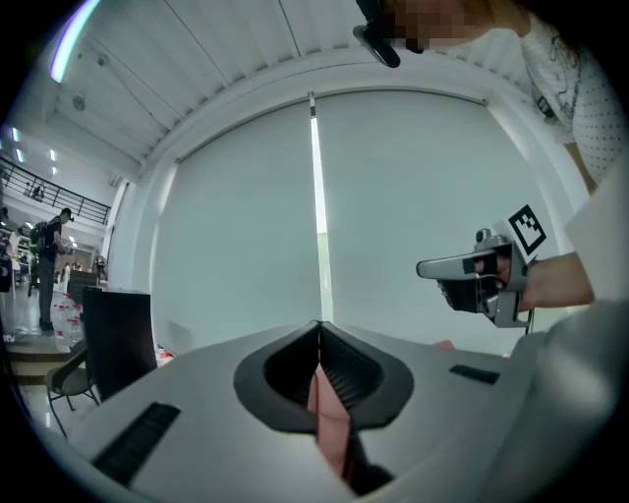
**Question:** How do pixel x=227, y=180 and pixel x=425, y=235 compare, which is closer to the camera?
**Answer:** The nearer one is pixel x=425, y=235.

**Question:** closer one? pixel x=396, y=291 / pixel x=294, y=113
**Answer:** Pixel x=396, y=291, I think.

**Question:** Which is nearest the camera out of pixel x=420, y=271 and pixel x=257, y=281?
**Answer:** It looks like pixel x=420, y=271 is nearer.

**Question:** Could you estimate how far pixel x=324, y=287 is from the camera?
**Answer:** It's about 25.5 in away.

